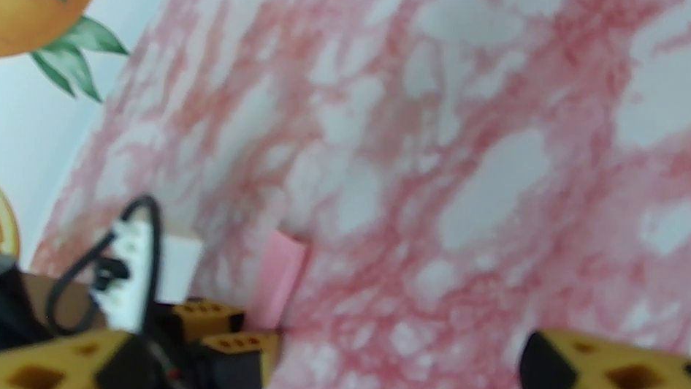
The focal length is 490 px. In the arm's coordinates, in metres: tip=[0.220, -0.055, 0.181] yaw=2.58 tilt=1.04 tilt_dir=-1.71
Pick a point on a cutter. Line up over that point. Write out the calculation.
Cutter: at (281, 272)
Spot straight below the gripper: (537, 331)
Error right in the picture ≈ -0.175 m
Error up in the picture ≈ 0.052 m
Picture right, in the arm's axes = (cos(yaw), sin(yaw)) = (cos(2.58), sin(2.58)) = (-0.846, 0.533)
Picture up, in the arm's axes = (-sin(yaw), cos(yaw)) = (-0.533, -0.846)
Move = error right * picture right + error up * picture up = -0.175 * (-0.846, 0.533) + 0.052 * (-0.533, -0.846) = (0.120, -0.137) m
Goal = tip + move = (0.220, -0.055) + (0.120, -0.137) = (0.340, -0.192) m
Distance to move = sqrt(0.120^2 + (-0.137)^2) = 0.182 m
Lined up before the move (within 0.02 m)? 0.182 >= 0.02, so no
